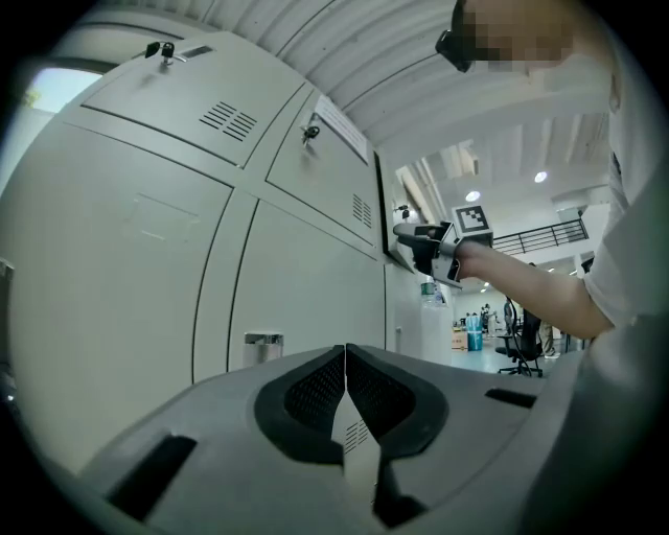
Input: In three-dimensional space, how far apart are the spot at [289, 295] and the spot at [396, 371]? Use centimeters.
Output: Roughly 13.8 centimeters in a straight line.
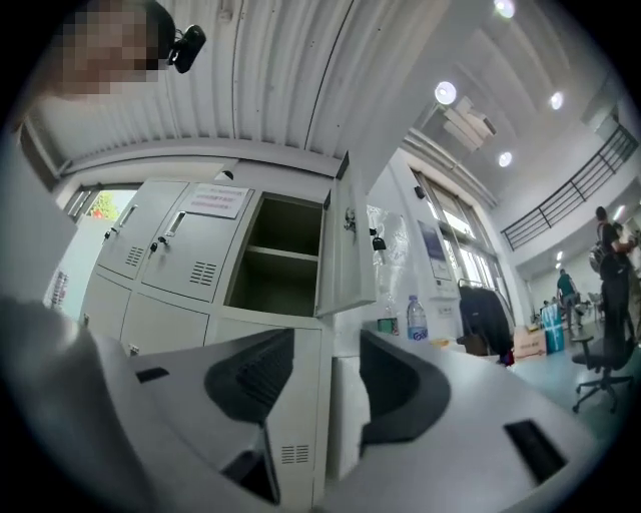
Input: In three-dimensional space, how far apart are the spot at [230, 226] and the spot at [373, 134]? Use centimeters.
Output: Roughly 130.4 centimeters in a straight line.
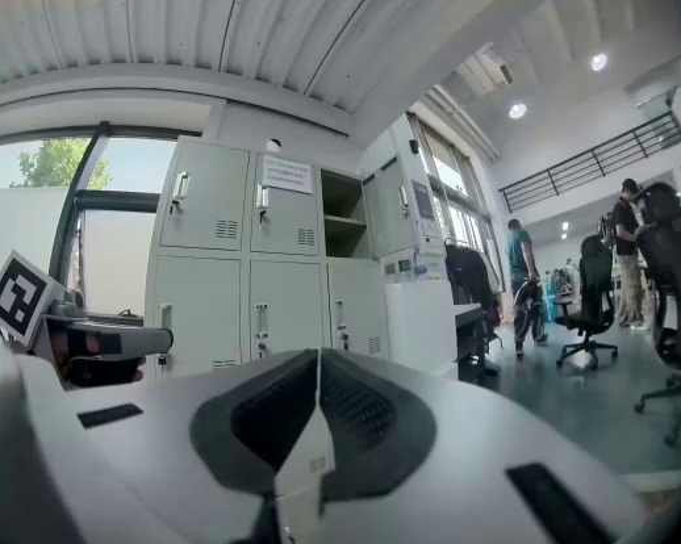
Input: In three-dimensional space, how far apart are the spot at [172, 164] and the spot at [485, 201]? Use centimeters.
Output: Roughly 628.2 centimeters in a straight line.
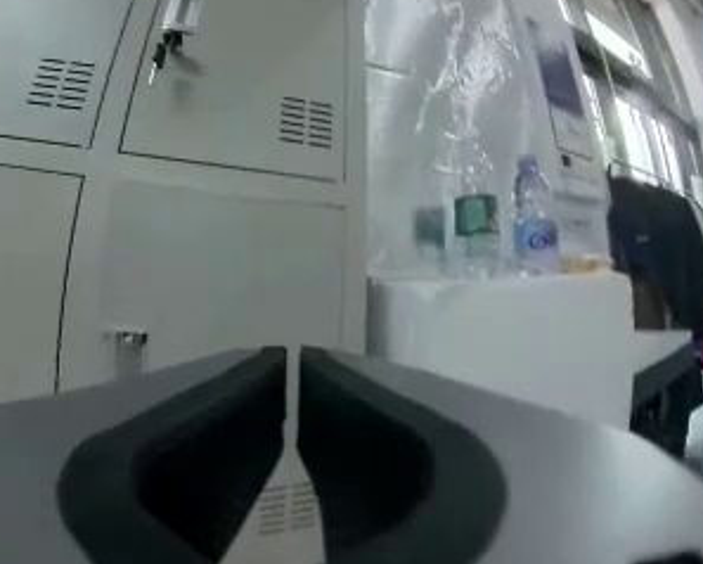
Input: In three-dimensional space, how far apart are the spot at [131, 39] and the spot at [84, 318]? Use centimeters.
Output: Roughly 31.9 centimeters in a straight line.
